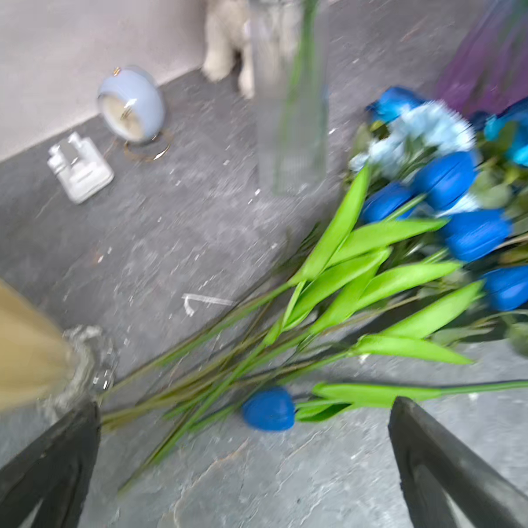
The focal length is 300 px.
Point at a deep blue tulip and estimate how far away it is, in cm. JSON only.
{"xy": [269, 409], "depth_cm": 24.7}
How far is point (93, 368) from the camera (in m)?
0.316
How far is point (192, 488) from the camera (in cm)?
25.5
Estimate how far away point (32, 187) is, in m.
0.460
